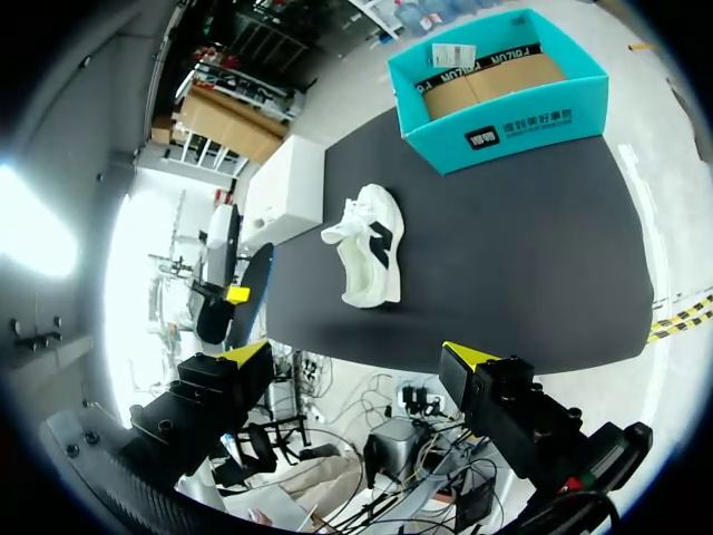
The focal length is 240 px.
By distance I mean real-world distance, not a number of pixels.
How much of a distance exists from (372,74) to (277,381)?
10.841 feet

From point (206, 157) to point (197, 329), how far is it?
574.6cm

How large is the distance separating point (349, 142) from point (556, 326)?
0.757m

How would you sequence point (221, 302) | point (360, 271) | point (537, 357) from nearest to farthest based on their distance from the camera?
point (537, 357), point (221, 302), point (360, 271)

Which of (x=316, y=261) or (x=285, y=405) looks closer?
(x=316, y=261)

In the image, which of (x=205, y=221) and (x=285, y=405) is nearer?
(x=285, y=405)

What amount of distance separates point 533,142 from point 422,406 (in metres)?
1.176

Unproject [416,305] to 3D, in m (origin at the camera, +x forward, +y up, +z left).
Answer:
(0.474, -0.089, -0.119)

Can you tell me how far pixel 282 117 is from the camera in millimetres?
3202

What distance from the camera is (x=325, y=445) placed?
156.7 centimetres

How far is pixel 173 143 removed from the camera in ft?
11.891

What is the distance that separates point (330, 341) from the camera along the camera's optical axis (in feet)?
2.113

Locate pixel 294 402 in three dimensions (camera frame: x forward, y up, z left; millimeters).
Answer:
(1858, -1299, 593)

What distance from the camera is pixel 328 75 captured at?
2757 mm

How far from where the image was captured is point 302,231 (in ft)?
2.604

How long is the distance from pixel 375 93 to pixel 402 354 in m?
2.401

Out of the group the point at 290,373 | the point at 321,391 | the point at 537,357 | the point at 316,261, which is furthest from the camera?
the point at 290,373

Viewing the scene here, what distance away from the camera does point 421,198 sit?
19.63 inches

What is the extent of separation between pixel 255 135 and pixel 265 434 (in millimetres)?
3966

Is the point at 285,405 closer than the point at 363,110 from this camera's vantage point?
Yes

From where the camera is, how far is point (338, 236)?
1.554ft

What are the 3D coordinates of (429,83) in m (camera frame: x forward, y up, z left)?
(0.468, 0.475, -0.187)

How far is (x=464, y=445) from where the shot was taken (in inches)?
31.34
